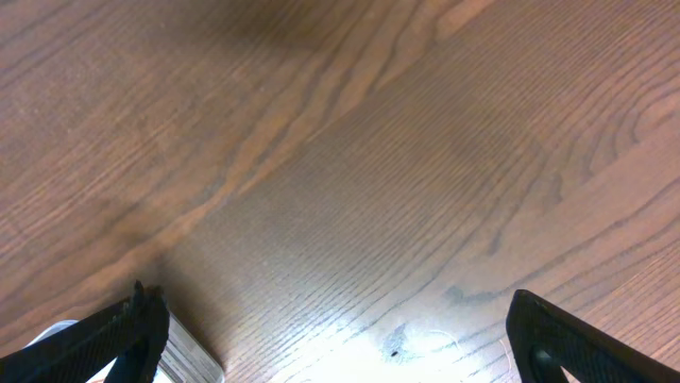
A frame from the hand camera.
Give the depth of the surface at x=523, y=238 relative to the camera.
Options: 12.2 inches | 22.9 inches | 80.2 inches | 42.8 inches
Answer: 12.2 inches
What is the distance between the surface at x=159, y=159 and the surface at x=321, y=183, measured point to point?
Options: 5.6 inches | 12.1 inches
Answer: 5.6 inches
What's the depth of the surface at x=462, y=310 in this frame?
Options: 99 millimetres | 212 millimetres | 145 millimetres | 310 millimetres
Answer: 310 millimetres
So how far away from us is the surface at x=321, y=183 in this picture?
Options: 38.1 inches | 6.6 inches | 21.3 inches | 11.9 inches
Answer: 11.9 inches
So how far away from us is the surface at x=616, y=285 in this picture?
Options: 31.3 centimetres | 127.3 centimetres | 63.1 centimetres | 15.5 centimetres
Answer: 31.3 centimetres
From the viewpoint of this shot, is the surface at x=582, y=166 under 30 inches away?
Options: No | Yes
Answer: Yes
